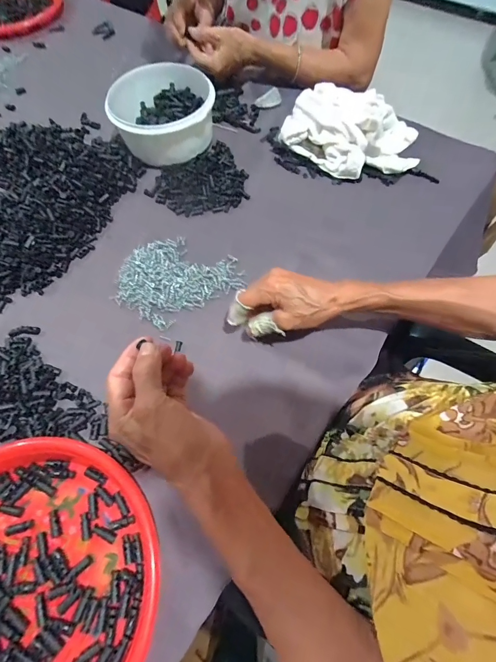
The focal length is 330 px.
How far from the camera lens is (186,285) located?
1.462 ft

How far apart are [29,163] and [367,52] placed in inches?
23.20

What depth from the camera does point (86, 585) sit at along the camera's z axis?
0.311m

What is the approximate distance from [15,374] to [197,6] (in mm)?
657

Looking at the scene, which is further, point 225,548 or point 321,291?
point 321,291

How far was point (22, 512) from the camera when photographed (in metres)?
0.341

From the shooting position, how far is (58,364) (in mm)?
611

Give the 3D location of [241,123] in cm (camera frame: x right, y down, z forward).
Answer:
(-1.2, -36.9, 59.5)

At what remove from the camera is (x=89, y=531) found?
32.9cm

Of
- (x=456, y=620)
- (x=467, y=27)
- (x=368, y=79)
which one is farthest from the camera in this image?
(x=467, y=27)

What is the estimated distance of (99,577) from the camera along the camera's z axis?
0.314m

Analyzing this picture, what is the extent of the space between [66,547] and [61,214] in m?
0.415

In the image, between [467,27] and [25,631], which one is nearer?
[25,631]

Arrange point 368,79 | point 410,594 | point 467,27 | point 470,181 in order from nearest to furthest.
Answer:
point 410,594 → point 470,181 → point 368,79 → point 467,27

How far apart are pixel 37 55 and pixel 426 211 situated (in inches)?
33.20

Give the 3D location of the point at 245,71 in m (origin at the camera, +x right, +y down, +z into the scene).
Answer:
(-0.005, -0.475, 0.614)

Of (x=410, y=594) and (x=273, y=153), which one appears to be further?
(x=273, y=153)

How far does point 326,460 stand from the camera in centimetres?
32.3

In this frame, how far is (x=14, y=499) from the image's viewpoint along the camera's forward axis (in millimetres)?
345

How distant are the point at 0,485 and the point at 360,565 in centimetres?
35.7

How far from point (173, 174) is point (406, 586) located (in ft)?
1.824

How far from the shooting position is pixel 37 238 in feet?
1.518

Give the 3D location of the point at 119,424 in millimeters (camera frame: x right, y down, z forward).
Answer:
(-93, 68, 242)
